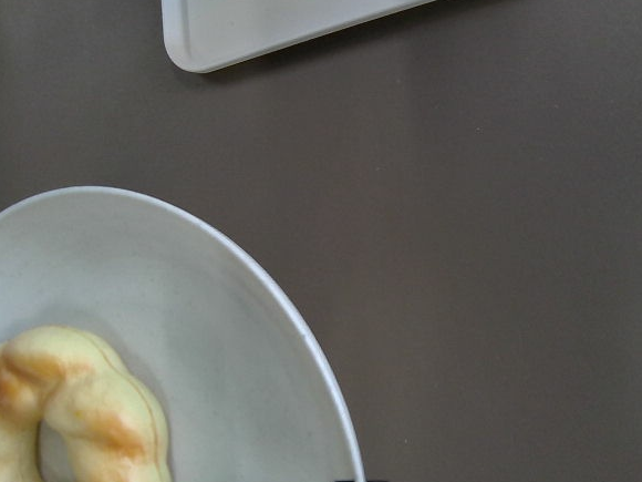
From the camera, how far is the point at (435, 127)?
=> 30.7 cm
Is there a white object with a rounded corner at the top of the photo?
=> Yes, a white object with a rounded corner is at the top.
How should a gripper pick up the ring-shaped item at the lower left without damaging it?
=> Close gently on the thick part of the ring and lift straight up, using light force in case it is soft.
Distance from camera to the donut located at (60, 420): does it exceed 30 cm?
=> no
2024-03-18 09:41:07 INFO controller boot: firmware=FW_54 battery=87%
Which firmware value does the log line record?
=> The log line records the firmware as FW_54.
Using depth, how far is the donut located at (60, 420) from the point at (225, 428)?
=> 5.8 cm
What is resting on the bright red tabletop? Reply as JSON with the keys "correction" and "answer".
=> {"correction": "The surface is dark grey-brown, not bright red.", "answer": "A pale round dish and a white object with a rounded corner are resting on it."}
